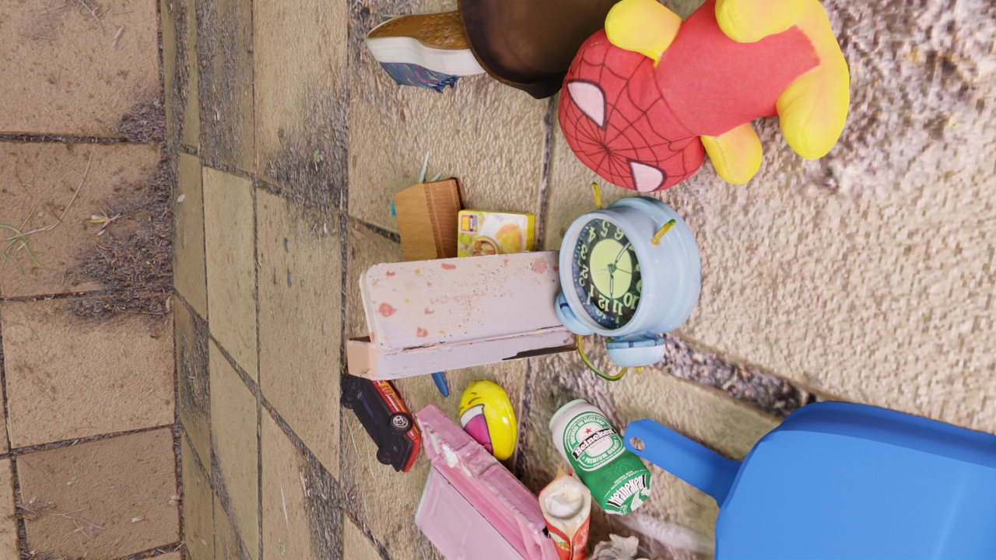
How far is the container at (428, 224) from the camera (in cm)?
82.3
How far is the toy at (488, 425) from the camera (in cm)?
79.4
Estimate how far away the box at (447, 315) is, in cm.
64.5
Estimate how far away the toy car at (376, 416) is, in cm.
102.2
